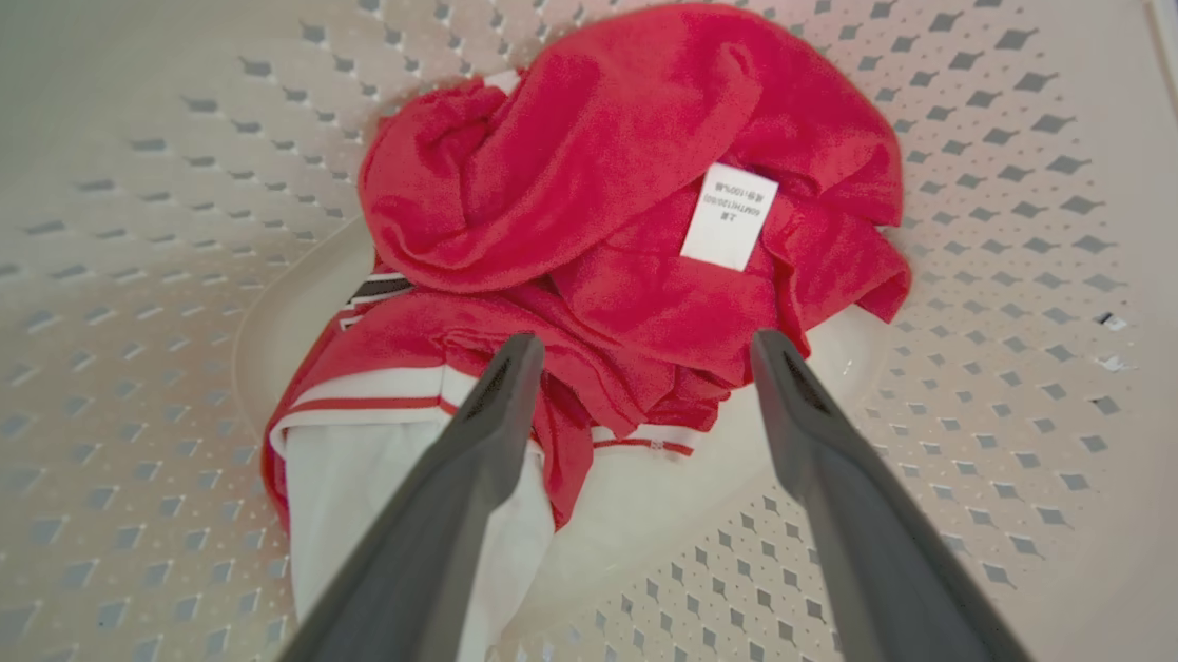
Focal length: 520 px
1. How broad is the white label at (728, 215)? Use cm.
Probably around 2.4 centimetres.
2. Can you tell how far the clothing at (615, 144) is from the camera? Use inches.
Maybe 6.2 inches.
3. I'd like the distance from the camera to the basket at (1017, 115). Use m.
Estimated at 0.139 metres.
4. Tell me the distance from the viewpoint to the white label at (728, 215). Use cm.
It's roughly 17.5 centimetres from the lens.
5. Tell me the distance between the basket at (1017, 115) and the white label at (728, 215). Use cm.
About 8.5 centimetres, straight-line.
